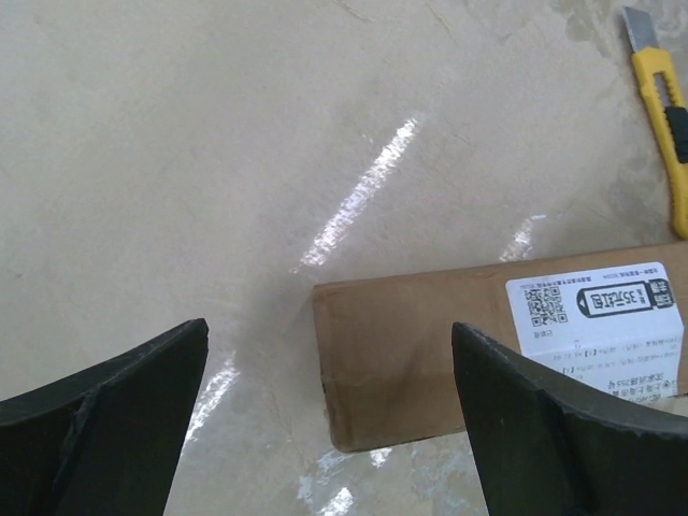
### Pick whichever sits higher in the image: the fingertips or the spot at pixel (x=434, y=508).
The fingertips.

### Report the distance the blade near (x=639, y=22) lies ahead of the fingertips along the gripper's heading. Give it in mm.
216 millimetres.

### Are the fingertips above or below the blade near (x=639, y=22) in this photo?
Below.

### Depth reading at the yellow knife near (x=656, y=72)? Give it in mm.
269 millimetres.

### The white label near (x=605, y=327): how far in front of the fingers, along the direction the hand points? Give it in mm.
17 millimetres.

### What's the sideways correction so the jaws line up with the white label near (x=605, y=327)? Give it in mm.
118 millimetres right.

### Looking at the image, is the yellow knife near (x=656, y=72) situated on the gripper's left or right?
Right.

